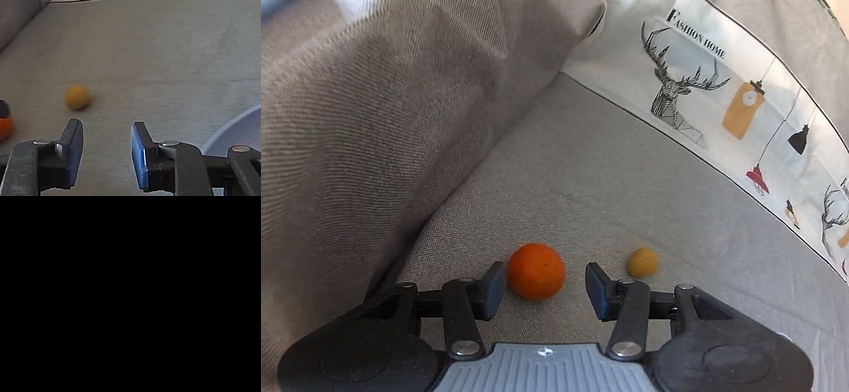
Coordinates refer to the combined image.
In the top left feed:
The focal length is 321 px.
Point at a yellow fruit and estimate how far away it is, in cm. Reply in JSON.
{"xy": [77, 96], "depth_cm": 34.1}
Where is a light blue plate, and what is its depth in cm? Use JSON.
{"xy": [250, 122], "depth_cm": 23.4}
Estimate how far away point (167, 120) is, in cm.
29.8
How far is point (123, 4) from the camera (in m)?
0.514
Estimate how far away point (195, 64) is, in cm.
34.9
